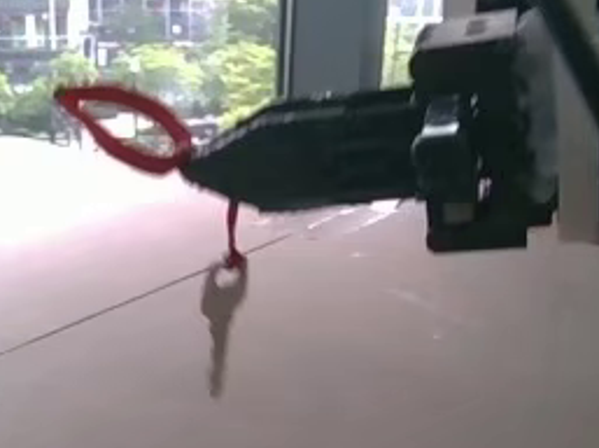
Input: So how far away from us is the spot at column 273, row 159 in this picture in inches? Leave out the unit.
Output: 10.7
Input: distance camera the spot at column 120, row 334
Give it in inches. Leave out the unit.
Output: 17.6
Input: Going by depth from the camera, is the spot at column 434, row 124 the nearer one relative to the spot at column 336, row 250? True or false?
Output: True.
Input: How far away does the spot at column 71, row 414 sit from the point where this was shot in inches? Leave out the unit.
Output: 14.2
